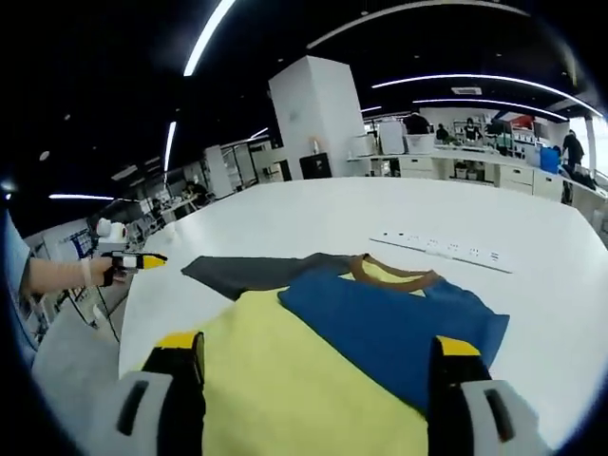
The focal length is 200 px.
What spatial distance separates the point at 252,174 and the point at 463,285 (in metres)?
6.32

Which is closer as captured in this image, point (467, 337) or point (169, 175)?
point (467, 337)

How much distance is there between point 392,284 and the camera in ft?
0.85

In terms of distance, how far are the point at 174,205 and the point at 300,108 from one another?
373.1 centimetres

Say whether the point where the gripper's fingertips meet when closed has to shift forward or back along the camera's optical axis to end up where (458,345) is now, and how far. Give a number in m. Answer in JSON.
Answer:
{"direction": "back", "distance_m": 0.053}

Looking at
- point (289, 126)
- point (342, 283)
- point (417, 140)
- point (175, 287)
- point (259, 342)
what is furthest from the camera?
point (289, 126)

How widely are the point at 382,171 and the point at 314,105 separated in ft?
4.62

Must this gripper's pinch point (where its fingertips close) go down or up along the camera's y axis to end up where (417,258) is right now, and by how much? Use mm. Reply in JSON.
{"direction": "up", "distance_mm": 30}

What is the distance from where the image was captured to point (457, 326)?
0.549 feet

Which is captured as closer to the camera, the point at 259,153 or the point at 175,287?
the point at 175,287

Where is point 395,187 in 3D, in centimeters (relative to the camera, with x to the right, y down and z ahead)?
(32.5, -22.7, 73.9)

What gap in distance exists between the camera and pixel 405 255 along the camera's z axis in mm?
325

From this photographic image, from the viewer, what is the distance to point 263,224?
648 mm

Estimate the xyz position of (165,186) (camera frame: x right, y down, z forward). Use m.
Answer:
(-4.375, -1.687, 4.527)

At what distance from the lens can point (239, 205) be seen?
1.07 m

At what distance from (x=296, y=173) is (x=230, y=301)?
3.08 metres

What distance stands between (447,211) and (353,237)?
10.90 inches

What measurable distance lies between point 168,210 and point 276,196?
4.39 metres

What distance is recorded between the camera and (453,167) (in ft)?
11.50

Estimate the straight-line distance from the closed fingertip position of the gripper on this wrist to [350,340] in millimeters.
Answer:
91

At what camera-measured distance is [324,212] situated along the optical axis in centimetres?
62.3

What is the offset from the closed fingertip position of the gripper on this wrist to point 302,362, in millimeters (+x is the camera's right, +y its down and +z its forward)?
(-24, 71, 60)

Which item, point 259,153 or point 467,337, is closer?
point 467,337

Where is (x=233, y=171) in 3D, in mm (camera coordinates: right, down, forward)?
(-2472, -2201, 5452)

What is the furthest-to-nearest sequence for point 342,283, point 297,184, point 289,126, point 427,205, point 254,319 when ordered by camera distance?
1. point 289,126
2. point 297,184
3. point 427,205
4. point 342,283
5. point 254,319

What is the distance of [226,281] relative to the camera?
1.196ft

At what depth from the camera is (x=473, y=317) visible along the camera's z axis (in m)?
0.17
